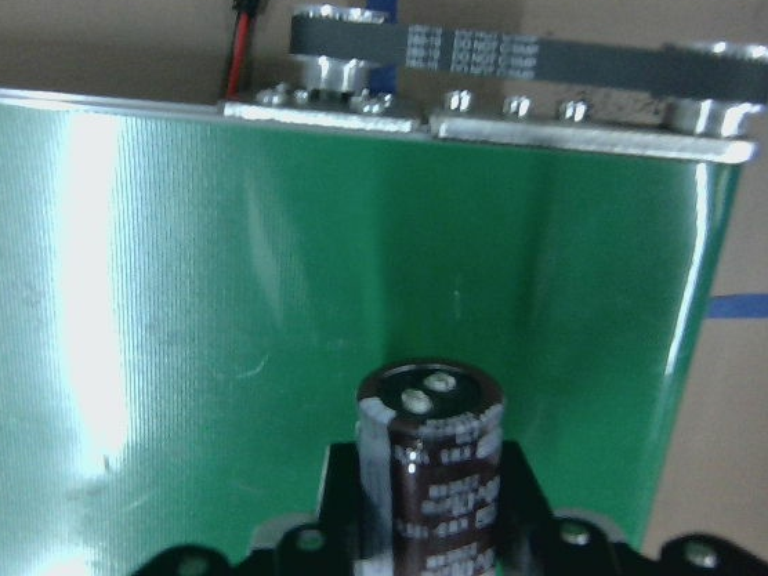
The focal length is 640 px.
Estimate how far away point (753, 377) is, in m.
0.249
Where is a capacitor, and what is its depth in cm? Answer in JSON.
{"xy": [431, 434], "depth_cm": 11.8}
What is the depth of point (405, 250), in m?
0.158
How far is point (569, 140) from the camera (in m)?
0.149
